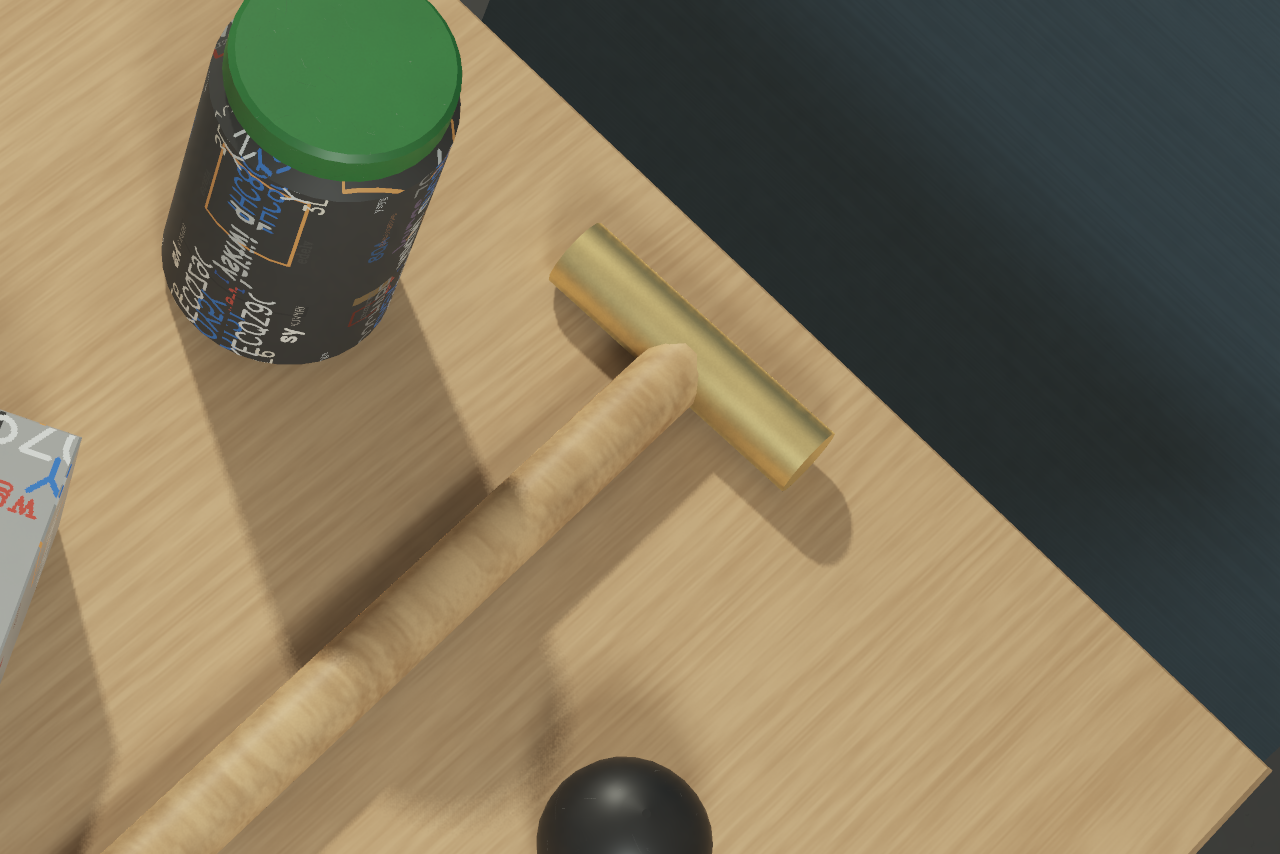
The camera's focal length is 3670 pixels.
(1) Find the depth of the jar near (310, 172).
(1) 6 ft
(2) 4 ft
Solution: 2
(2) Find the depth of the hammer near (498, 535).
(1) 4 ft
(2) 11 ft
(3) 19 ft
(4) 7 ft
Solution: 1
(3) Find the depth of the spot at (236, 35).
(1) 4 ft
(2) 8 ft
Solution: 1
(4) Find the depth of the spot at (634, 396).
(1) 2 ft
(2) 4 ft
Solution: 2
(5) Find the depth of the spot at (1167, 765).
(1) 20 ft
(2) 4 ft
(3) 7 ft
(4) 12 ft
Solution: 2
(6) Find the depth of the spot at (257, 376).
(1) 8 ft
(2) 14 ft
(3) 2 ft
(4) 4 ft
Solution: 4
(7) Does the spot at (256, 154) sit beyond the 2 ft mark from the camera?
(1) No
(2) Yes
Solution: 2
